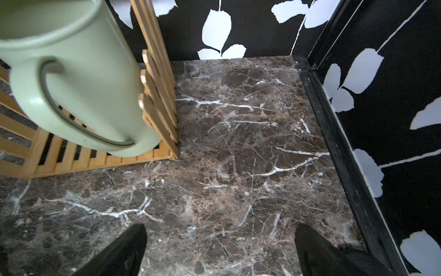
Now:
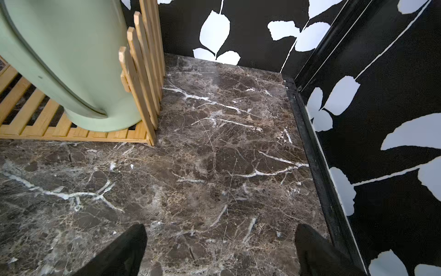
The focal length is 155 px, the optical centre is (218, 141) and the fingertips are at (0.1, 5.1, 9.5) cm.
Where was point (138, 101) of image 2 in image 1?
[158, 129]
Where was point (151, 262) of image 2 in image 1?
[193, 261]
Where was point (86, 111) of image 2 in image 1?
[120, 149]
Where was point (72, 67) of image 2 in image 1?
[101, 115]
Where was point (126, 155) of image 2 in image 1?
[156, 171]
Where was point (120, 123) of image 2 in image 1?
[146, 146]
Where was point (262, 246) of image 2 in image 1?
[289, 239]
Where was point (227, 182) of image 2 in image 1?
[248, 183]
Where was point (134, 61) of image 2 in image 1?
[150, 97]
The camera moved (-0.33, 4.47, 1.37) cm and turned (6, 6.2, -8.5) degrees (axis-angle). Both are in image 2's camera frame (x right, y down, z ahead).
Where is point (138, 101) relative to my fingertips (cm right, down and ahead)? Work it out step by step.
Same point in image 1: (158, 129)
Lens distortion: small
Corrected for the turn = (158, 129) rotated by (-6, -6.2, 8.5) degrees = (140, 135)
Parallax in y = 135 − 101 = 34 px
Pixels from centre = 135 − 141 = -6 px
Depth = (focal length × move down − pixels from centre × move ahead) ÷ parallax = (155 × 4.47 − (-6) × 1.37) ÷ 34 = (692.85 − (-8.22)) ÷ 34 = 701.07 ÷ 34 = 20.6 cm
Right of the camera ≈ -10.6 cm
Down from the camera ≈ -5.0 cm
Offset = (right, down, depth) − fingertips = (-10.6, -5.0, 20.6) − (0.1, 5.1, 9.5) = (-10.7, -10.1, 11.1) cm
Between the fingers? no
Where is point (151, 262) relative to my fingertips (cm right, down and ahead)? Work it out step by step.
Same point in image 1: (193, 261)
Lens distortion: small, but non-square pixels can throw off triangulation
Depth by eye ≈ 21.6 cm
Right of the camera ≈ -9.4 cm
Down from the camera ≈ 15.7 cm
Offset = (right, down, depth) − fingertips = (-9.4, 15.7, 21.6) − (0.1, 5.1, 9.5) = (-9.5, 10.6, 12.1) cm
Between the fingers? no
